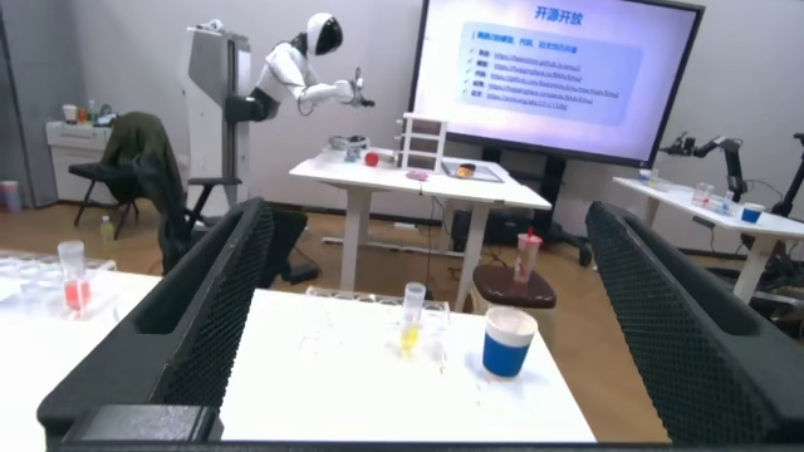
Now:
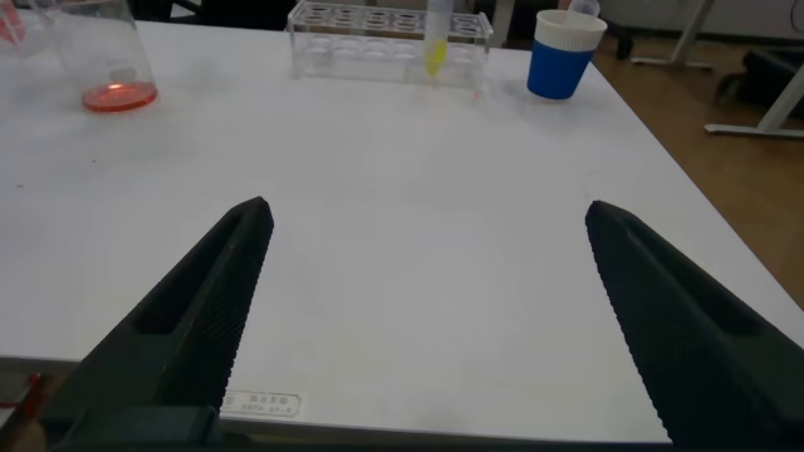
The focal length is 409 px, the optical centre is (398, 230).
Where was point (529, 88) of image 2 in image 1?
[484, 365]
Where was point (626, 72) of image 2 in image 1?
[588, 280]
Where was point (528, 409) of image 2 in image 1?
out of view
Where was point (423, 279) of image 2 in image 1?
out of view
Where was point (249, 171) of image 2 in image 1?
out of view
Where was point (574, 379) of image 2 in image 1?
out of view
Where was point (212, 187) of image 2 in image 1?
out of view
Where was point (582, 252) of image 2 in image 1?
out of view
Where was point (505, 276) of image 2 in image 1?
out of view
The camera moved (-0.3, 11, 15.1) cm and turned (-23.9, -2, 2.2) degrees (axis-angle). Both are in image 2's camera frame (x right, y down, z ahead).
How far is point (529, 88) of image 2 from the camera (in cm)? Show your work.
Match in image 1: (484, 365)
Lens distortion: small
With the camera's turn undone = (484, 365) rotated by (23.9, 2, -2.2) degrees = (497, 187)
Shift in y = 187 − 88 = 99 px
Pixels from centre = 187 − 230 = -43 px
Depth = (focal length × move down − pixels from centre × move ahead) ÷ shift = (409 × 11 − (-43) × 15.1) ÷ 99 = (4499 − (-649.3)) ÷ 99 = 5148.3 ÷ 99 = 52.0 cm
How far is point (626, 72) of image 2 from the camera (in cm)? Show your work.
Match in image 1: (588, 280)
Lens distortion: small
With the camera's turn undone = (588, 280) rotated by (23.9, 2, -2.2) degrees = (613, 97)
Shift in y = 97 − 72 = 25 px
Pixels from centre = 97 − 230 = -133 px
Depth = (focal length × move down − pixels from centre × move ahead) ÷ shift = (409 × 11 − (-133) × 15.1) ÷ 25 = (4499 − (-2008.3)) ÷ 25 = 6507.3 ÷ 25 = 260.3 cm
